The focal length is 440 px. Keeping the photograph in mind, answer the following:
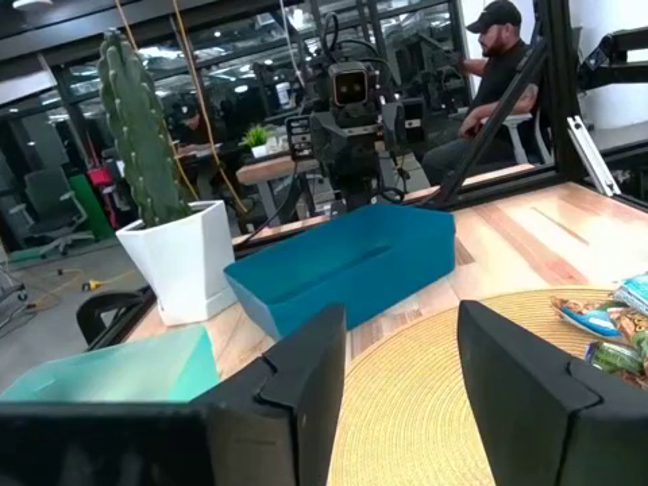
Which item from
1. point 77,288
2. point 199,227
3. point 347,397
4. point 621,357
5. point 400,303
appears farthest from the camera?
point 77,288

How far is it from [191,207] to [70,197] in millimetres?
4436

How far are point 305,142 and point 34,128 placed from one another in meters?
4.60

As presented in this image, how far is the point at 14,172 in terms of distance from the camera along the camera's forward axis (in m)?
4.34

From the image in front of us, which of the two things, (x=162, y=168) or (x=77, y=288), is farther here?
(x=77, y=288)

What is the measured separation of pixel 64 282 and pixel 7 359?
1.03 metres

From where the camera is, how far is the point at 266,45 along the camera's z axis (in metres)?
3.79

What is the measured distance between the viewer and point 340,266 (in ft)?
2.14

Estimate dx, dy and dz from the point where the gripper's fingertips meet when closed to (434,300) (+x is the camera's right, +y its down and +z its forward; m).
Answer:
(0.103, 0.044, 0.374)

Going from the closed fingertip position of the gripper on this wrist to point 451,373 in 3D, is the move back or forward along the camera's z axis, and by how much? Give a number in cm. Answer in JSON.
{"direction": "forward", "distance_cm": 27.1}

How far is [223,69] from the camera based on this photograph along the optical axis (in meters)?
3.88

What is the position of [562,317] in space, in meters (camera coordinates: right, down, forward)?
(0.207, 0.065, 0.360)

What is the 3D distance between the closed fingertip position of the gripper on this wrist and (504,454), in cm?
3.9

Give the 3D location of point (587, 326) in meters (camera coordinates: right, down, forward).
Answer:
(0.217, 0.068, 0.338)

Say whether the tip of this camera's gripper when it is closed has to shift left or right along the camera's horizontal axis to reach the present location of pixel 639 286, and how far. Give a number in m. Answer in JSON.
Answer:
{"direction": "right", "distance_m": 0.220}

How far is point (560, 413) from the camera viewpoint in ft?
0.19

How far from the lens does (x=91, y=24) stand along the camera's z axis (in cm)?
384.0

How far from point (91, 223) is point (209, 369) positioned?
4629 millimetres

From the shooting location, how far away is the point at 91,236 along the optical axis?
14.891ft

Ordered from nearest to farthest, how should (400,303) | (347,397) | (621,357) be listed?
1. (621,357)
2. (347,397)
3. (400,303)

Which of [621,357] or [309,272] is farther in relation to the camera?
[309,272]

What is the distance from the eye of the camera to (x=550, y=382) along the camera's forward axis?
6.3cm

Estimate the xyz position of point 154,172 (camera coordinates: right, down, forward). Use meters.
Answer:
(-0.214, -0.090, 0.578)

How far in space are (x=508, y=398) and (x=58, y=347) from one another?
3.24 metres

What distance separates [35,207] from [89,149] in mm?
781

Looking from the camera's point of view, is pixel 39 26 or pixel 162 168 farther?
pixel 39 26

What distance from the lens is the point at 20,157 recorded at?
4.32 meters
